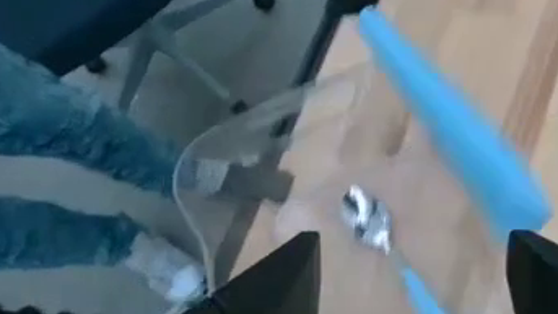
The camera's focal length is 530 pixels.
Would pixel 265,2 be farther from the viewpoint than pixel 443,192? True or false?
True
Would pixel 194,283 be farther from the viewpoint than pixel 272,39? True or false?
False
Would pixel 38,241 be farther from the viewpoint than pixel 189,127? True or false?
False
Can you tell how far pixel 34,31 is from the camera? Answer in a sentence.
The z-distance from the camera to pixel 34,31 is 4 ft.
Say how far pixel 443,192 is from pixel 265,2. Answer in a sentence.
From pixel 443,192 to pixel 265,2 it is 5 ft.
